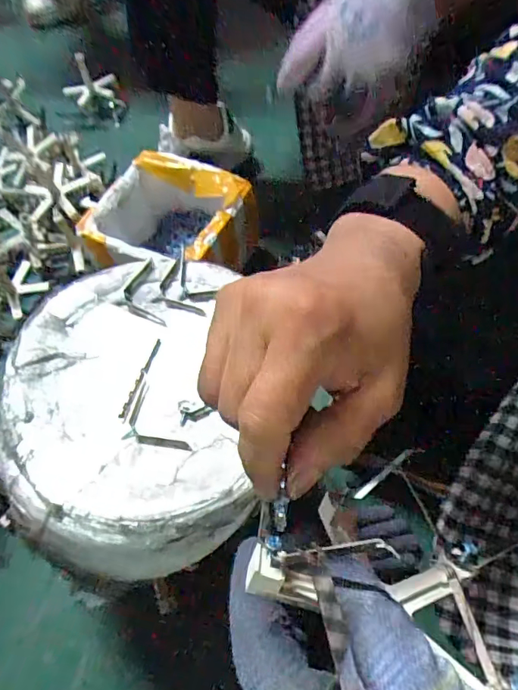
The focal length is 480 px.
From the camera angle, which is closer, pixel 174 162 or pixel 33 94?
pixel 174 162

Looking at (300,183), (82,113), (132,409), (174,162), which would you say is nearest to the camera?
(132,409)

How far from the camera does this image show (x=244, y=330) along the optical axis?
180mm

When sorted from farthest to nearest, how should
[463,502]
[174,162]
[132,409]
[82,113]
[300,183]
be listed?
[82,113], [300,183], [174,162], [132,409], [463,502]

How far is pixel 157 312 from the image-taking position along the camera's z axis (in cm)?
45.7

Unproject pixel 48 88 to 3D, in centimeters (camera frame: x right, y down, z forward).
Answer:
(-43.1, -52.8, 98.2)

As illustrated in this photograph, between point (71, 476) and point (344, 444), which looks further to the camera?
point (71, 476)

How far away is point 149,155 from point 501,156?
0.614 metres

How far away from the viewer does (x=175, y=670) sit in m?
0.541

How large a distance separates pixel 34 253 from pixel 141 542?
1.934 feet

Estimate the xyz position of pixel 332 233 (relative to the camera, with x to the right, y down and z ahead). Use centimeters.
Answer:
(3.7, -5.6, 23.8)

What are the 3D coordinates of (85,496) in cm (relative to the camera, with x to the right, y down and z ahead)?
(-13.5, 11.8, 37.0)

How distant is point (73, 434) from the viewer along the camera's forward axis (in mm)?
398

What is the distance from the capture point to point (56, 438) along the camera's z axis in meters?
0.394

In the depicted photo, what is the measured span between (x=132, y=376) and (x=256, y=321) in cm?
26.8

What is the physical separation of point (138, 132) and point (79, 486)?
37.17 inches

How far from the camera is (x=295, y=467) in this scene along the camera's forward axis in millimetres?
186

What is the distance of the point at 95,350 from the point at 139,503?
0.503ft

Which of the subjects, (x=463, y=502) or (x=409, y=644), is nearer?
(x=409, y=644)

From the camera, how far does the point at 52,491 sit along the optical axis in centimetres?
37.3

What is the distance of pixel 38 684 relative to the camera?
531mm

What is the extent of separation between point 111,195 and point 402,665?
0.702 meters

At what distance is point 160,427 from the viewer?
395mm
